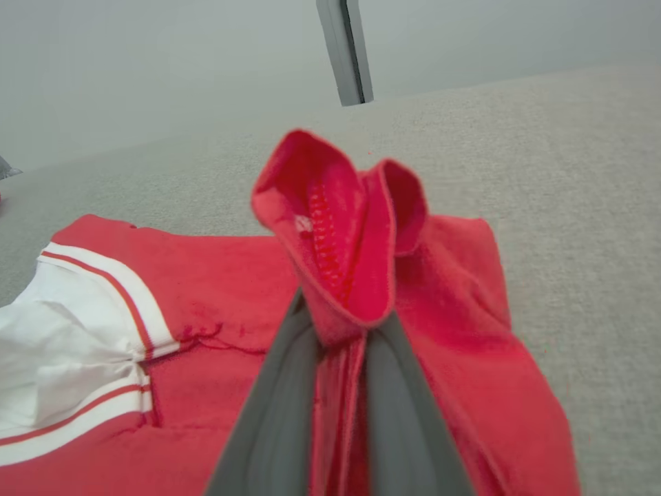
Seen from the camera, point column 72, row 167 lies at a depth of 43.1 centimetres.
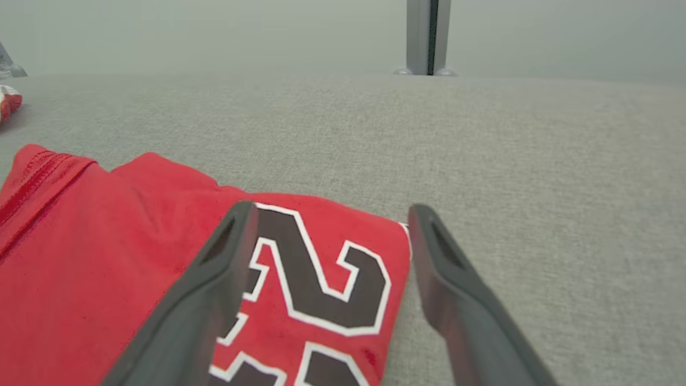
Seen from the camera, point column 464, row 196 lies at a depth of 21.7 centimetres.
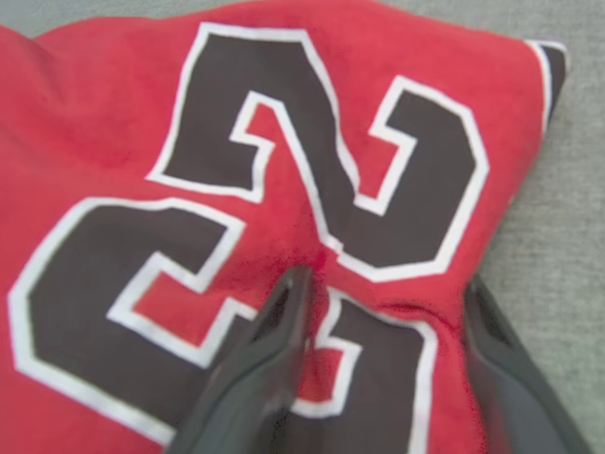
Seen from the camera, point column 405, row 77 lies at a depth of 10.0 centimetres.
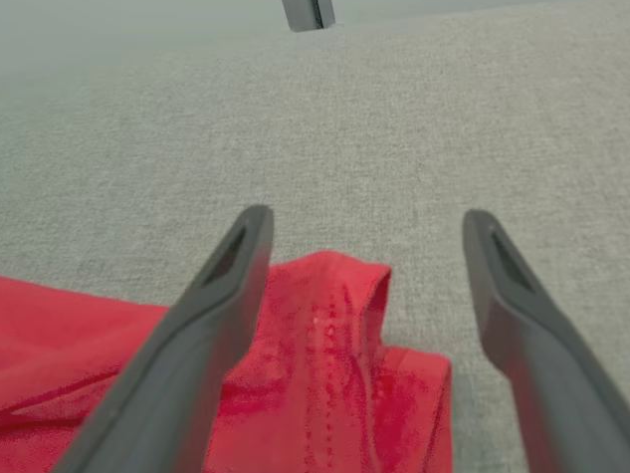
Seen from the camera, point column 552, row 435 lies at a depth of 6.3 centimetres.
